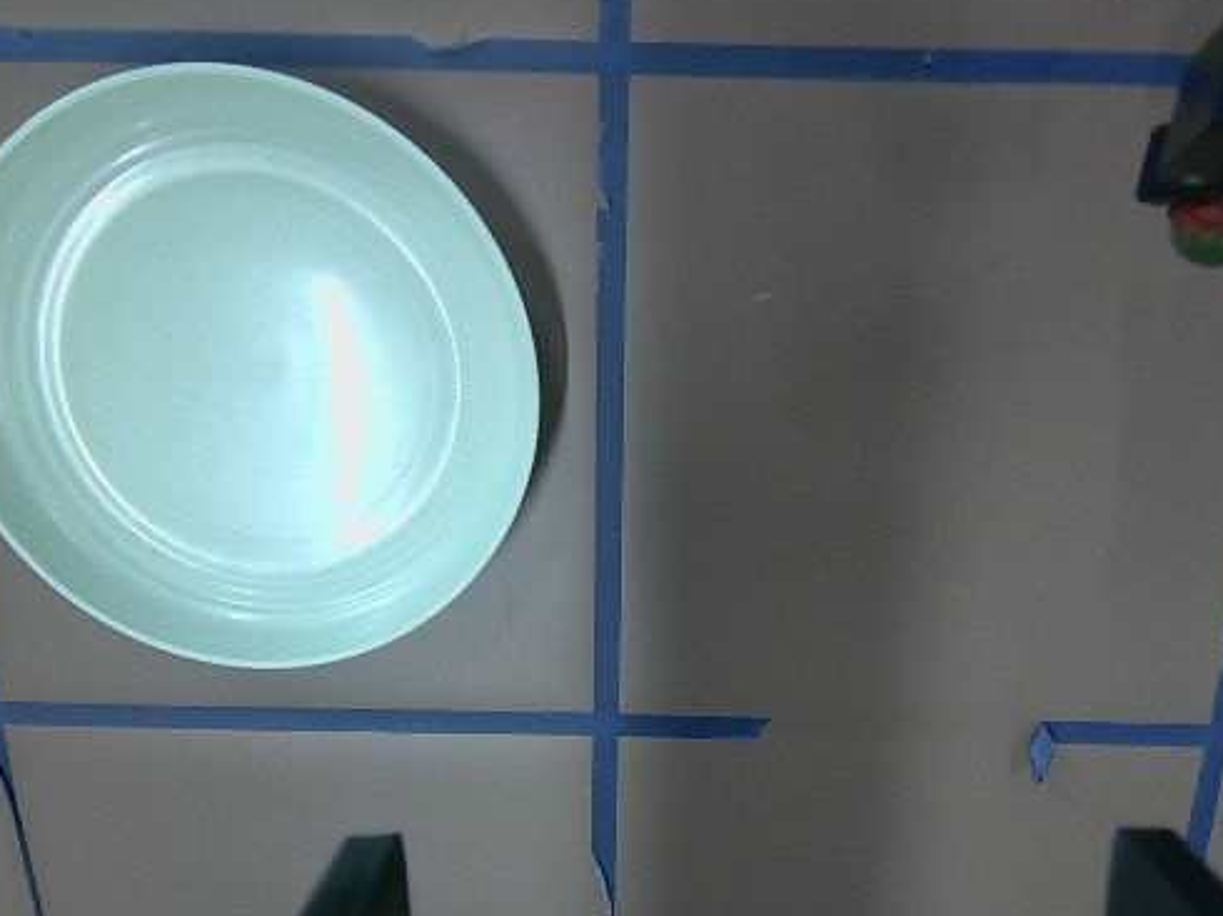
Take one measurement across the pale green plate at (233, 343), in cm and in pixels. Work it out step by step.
True size ≈ 19.8 cm
Edge pixels: (235, 68), (235, 662)
Apparent size = 662 − 68 = 594 px
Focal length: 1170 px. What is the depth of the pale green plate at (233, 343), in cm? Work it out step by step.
Depth = focal length × true size / apparent size = 1170 × 19.8 / 594 = 39.0 cm
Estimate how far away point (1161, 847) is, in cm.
13.6
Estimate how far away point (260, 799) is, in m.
0.464
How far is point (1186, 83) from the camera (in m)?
0.252
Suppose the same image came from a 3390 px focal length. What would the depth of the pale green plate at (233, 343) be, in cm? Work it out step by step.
Depth = focal length × true size / apparent size = 3390 × 19.8 / 594 = 113.0 cm
